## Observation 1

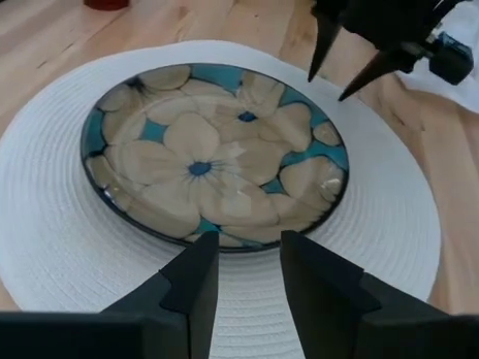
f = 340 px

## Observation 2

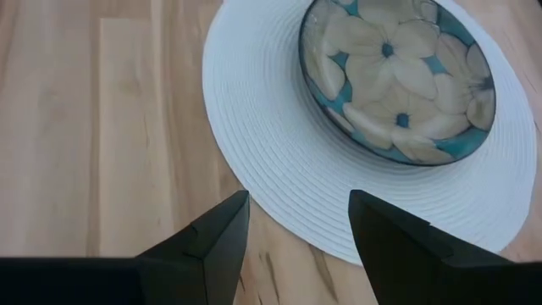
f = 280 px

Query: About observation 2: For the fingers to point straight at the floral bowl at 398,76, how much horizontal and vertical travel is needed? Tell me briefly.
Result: It needs 12.0 cm to the right and 3.2 cm up.
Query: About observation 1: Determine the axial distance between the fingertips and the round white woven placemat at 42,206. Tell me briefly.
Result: 12.2 cm.
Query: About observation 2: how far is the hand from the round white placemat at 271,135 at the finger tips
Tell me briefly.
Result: Around 13.8 cm, I'd say.
